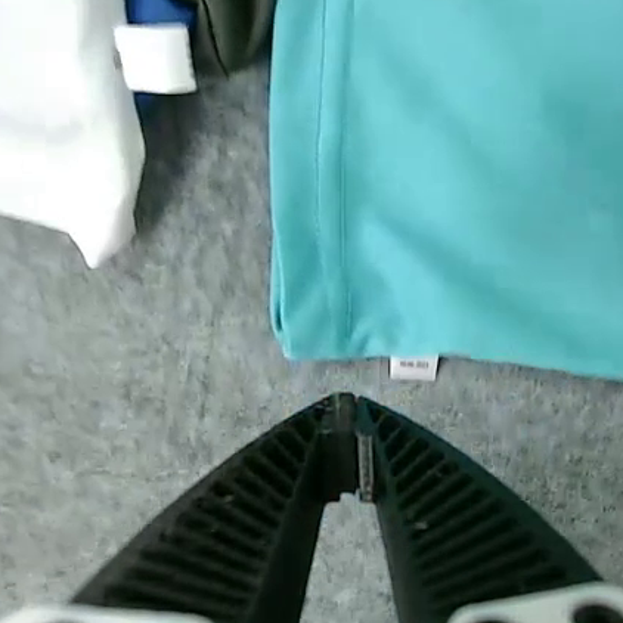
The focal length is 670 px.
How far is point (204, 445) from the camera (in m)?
0.21
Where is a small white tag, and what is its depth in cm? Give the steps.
Location: (411, 368)
Edges: (389, 368), (437, 368)
Size in the image = 437 - 389 = 48 px
Physical size ≈ 1.5 cm
Depth = focal length · physical size / size in the image = 670 · 1.5 / 48 = 20.9 cm
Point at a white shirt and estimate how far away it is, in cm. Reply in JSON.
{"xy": [16, 107], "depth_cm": 15.8}
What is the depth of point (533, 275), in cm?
19.5
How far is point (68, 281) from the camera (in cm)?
19.9
